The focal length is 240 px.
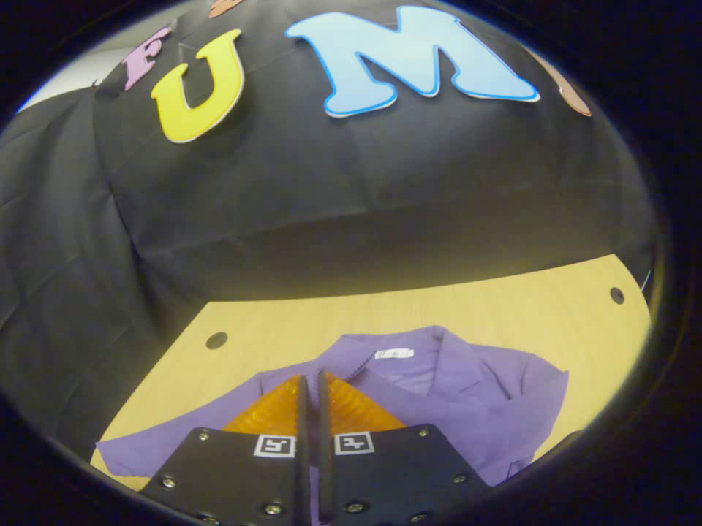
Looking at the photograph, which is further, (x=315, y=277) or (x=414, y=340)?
(x=315, y=277)

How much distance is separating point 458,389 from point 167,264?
30.24 inches

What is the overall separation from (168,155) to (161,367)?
556mm

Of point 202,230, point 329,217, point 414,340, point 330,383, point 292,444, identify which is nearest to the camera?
point 292,444

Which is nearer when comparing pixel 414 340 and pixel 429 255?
pixel 414 340

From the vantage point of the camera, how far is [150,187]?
1.356 feet

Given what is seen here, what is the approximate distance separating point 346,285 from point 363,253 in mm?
88

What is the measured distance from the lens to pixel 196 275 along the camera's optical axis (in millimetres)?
532

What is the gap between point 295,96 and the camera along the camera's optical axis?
275 millimetres

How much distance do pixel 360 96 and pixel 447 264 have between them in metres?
0.344

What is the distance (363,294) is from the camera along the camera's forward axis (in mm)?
462

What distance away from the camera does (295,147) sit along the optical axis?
0.325 m

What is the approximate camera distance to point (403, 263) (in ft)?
1.345

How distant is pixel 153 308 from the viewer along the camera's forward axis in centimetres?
64.7

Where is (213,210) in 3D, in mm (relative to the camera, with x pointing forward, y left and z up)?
(415, 282, 130)

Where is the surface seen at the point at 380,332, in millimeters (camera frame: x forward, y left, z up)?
(362, -51, -127)

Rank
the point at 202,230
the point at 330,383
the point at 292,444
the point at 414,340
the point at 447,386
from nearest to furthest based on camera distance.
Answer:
the point at 292,444
the point at 330,383
the point at 447,386
the point at 414,340
the point at 202,230

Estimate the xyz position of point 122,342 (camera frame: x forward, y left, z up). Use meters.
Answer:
(0.528, 0.875, -0.356)

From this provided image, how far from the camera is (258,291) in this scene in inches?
20.25

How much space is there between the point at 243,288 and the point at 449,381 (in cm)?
48.7

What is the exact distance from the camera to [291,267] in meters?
0.453

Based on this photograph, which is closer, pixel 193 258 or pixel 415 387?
pixel 415 387

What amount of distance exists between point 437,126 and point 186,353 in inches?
26.05
